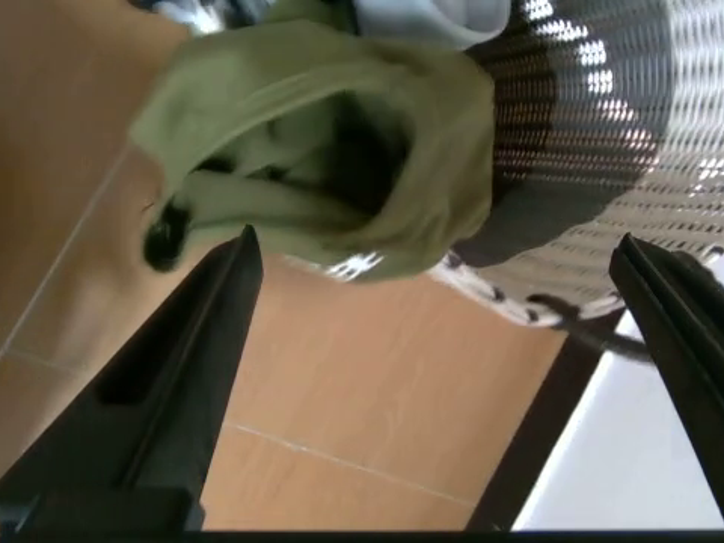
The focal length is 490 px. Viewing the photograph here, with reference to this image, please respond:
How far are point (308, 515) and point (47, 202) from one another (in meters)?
0.632

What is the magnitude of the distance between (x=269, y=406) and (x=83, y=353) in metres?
0.269

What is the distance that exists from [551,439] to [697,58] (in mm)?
770

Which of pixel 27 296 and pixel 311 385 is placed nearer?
pixel 27 296

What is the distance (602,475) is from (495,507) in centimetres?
25.5

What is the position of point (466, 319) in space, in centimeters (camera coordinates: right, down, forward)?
(19.8, 8.9, 90.6)

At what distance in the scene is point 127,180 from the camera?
60.6cm

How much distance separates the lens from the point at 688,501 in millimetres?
747

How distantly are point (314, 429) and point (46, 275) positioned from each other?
44.8 centimetres

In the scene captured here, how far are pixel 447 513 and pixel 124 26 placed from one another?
99.6cm

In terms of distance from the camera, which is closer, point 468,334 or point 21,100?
point 21,100

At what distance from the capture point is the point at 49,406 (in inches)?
25.24

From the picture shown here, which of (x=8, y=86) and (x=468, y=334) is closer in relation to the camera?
(x=8, y=86)

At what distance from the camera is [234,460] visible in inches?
30.70

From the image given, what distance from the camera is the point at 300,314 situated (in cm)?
75.9

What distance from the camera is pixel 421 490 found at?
3.149 ft

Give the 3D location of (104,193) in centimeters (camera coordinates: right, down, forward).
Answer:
(-30.1, -9.1, 60.2)

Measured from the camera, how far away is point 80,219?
0.602 m

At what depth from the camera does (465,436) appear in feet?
3.178

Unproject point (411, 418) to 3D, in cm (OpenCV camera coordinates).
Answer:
(9.3, 27.3, 90.4)

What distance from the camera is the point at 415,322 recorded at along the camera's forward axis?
857 millimetres
